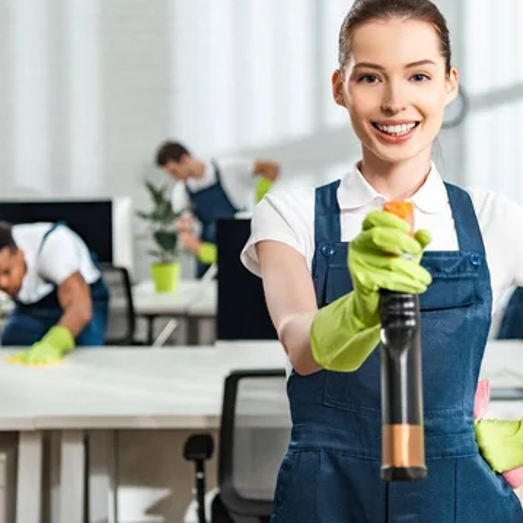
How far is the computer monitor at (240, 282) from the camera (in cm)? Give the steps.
Endpoints: (243, 218), (246, 340)
True size ~ 34.0 cm
Size in the image = sqrt((246 - 243)**2 + (340 - 218)**2) = 122 px
Focal length ~ 1230 px
Distance from the camera = focal length * true size / size in the image = 1230 * 34.0 / 122 = 342.8 cm
